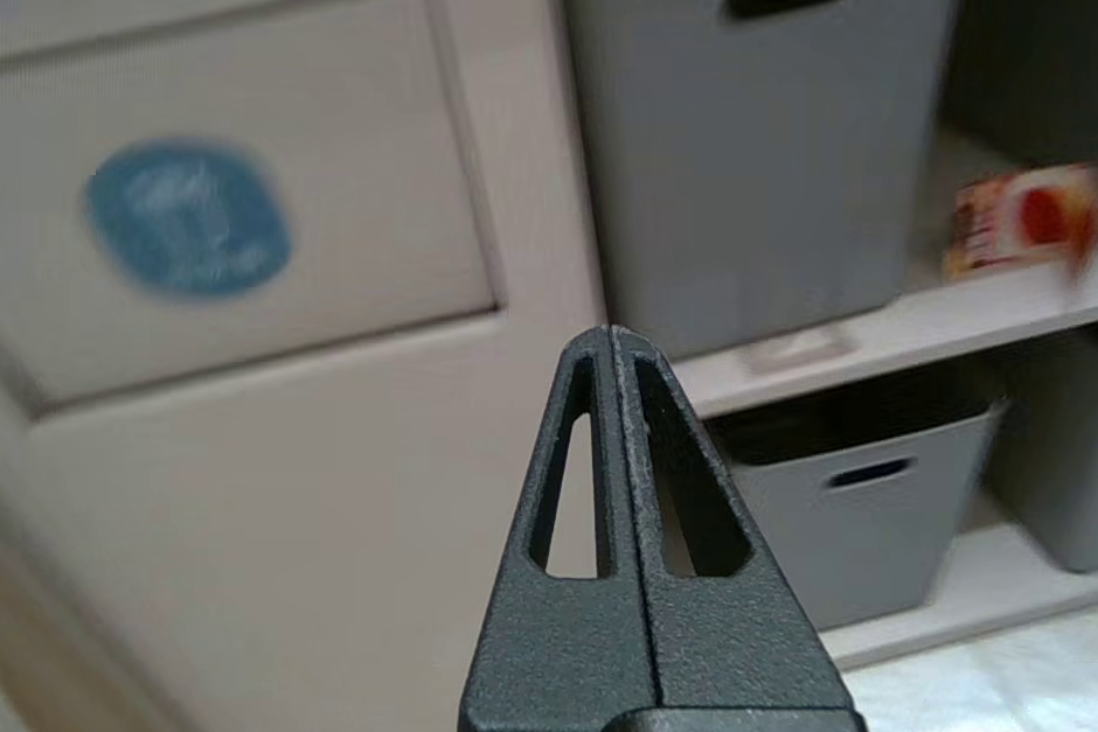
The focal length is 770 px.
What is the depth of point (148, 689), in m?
0.61
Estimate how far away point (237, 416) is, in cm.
48.2
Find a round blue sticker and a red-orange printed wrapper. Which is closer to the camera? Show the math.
Round blue sticker: at (183, 211), depth ≈ 40.8 cm
Red-orange printed wrapper: at (1035, 215), depth ≈ 61.4 cm
Depths: 40.8 < 61.4
Closer: round blue sticker
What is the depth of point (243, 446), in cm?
49.6
